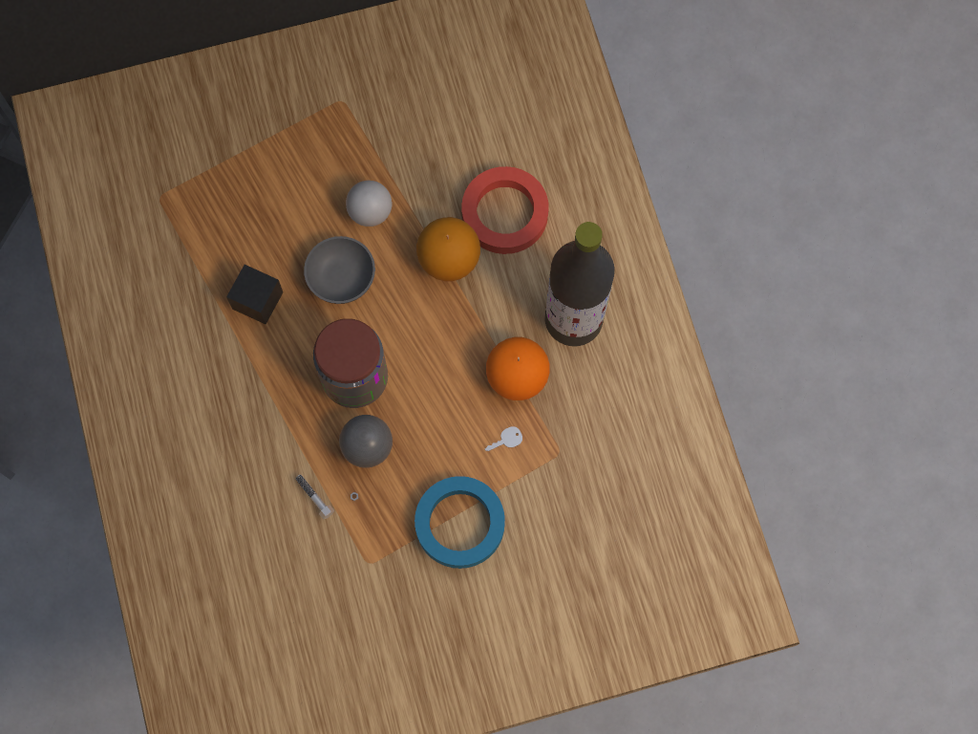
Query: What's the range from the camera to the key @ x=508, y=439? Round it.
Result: 2.0m
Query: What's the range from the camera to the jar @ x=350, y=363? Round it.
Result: 1.9m
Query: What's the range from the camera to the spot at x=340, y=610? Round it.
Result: 1.9m
